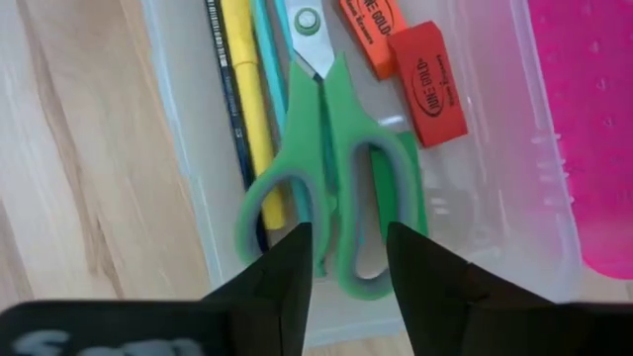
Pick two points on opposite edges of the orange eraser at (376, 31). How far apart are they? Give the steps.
Actual span ≈ 2.1 cm
Edges: (359, 41), (402, 19)
Span in pixels = √((402 - 359)² + (41 - 19)²) = 48 px
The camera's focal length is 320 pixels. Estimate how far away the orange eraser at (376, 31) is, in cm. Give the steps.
Depth = focal length × actual span / span in pixels = 320 × 2.1 / 48 = 14.0 cm
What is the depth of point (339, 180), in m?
0.137
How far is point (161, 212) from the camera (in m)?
0.163
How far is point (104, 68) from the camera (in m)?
0.162
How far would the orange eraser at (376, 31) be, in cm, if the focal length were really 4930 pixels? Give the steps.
Depth = focal length × actual span / span in pixels = 4930 × 2.1 / 48 = 215.7 cm
